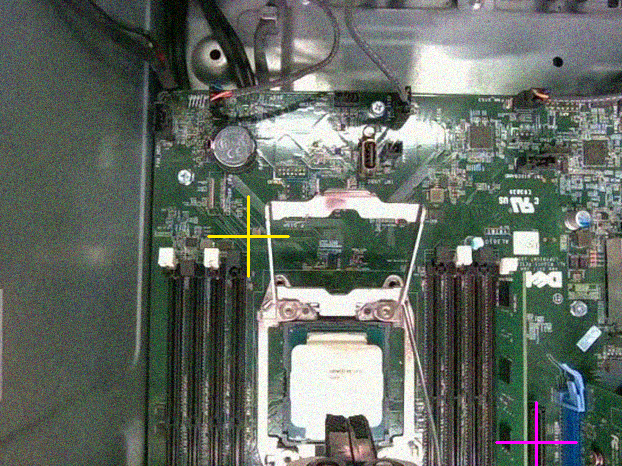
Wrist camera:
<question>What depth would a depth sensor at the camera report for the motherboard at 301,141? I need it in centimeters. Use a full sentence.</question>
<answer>The depth of the motherboard at 301,141 is 22.4cm.</answer>
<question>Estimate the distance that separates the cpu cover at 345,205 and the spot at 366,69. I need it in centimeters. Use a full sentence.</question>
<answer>The direct distance between the cpu cover at 345,205 and the spot at 366,69 works out to 10.8cm.</answer>
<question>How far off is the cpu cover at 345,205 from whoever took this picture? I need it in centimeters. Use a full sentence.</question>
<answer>In camera coordinates, the cpu cover at 345,205 has a depth of 16.8cm.</answer>
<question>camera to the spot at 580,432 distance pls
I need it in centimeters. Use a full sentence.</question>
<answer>The z-distance from the camera to the spot at 580,432 is 20.0cm.</answer>
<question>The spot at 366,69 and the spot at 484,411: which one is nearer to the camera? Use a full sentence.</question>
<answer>Of the spot at 484,411 and the spot at 366,69, the one nearer the lens is the spot at 484,411.</answer>
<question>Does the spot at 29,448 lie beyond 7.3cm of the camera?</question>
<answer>yes</answer>
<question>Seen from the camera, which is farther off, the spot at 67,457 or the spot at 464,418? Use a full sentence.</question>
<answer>Of the pair the spot at 67,457 and the spot at 464,418, the one farther out is the spot at 464,418.</answer>
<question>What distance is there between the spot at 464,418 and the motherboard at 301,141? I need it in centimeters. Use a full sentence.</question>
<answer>The real-world distance between the spot at 464,418 and the motherboard at 301,141 is approximately 15.7cm.</answer>
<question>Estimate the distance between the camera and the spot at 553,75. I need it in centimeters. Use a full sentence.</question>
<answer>The spot at 553,75 sits 24.0cm from the camera.</answer>
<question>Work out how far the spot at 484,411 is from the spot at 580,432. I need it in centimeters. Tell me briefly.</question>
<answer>Straight-line distance, the spot at 484,411 to the spot at 580,432: 4.4cm.</answer>
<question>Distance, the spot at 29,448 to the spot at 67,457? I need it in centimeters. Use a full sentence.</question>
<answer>In the real scene, the spot at 29,448 and the spot at 67,457 are separated by 2.4cm, point to point.</answer>
